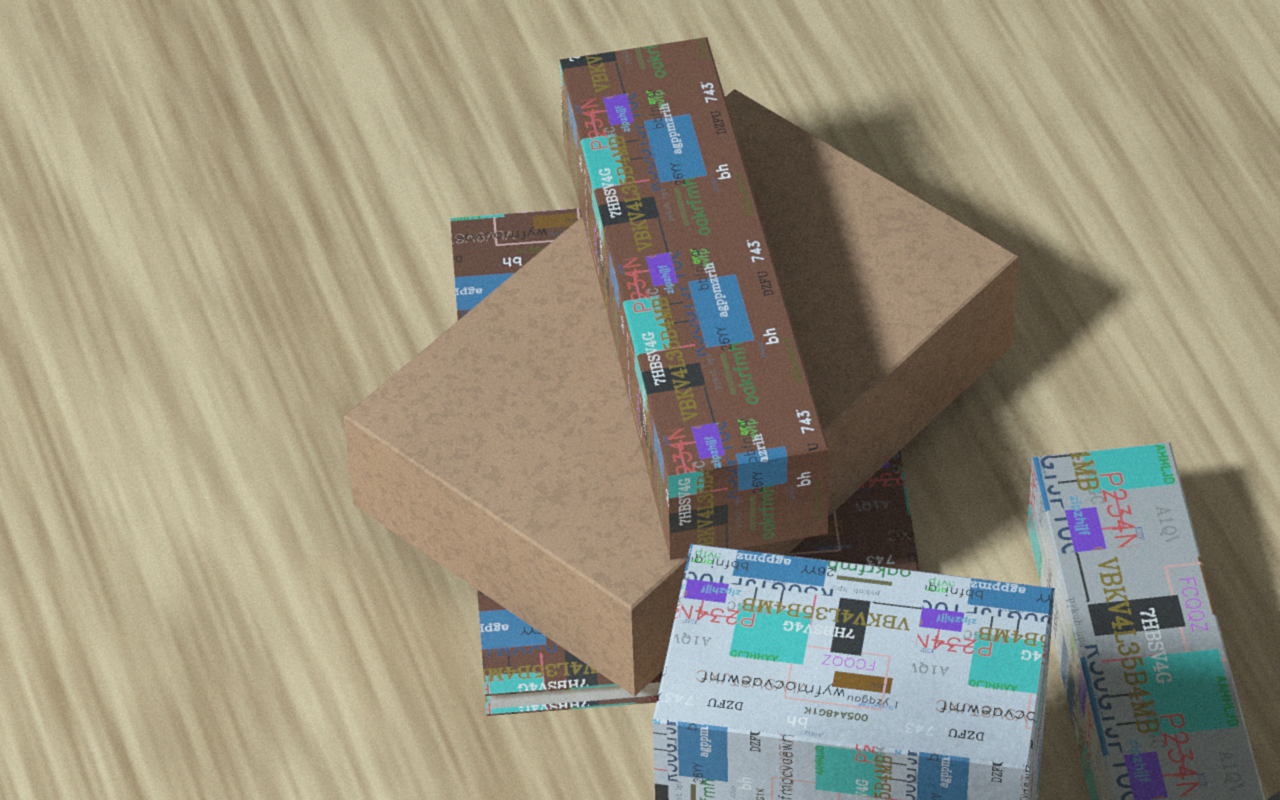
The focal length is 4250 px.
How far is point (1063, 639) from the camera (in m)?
1.302
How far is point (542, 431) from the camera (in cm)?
131.3
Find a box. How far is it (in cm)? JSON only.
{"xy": [693, 299], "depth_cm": 129.3}
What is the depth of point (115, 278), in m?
1.435
